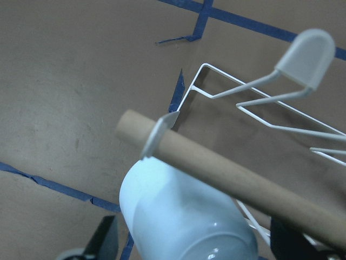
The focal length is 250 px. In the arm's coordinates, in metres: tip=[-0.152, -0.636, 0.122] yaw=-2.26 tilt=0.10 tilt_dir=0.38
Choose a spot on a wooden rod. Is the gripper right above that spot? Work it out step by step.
Wooden rod: pixel (227, 168)
Where the gripper would land: (193, 222)
Offset right in the image ~ 0.016 m
Offset up in the image ~ 0.045 m
Image right, in the arm's axes = (cos(yaw), sin(yaw)) = (cos(-2.26), sin(-2.26)) = (-0.636, -0.772)
Image up, in the arm's axes = (-sin(yaw), cos(yaw)) = (0.772, -0.636)
Move = offset right * image right + offset up * image up = 0.016 * (-0.636, -0.772) + 0.045 * (0.772, -0.636) = (0.025, -0.041) m
New position = tip + move = (-0.152, -0.636) + (0.025, -0.041) = (-0.127, -0.677) m
Distance to move = sqrt(0.025**2 + (-0.041)**2) = 0.048 m
Lined up (within 0.02 m)? 0.048 >= 0.02, so no
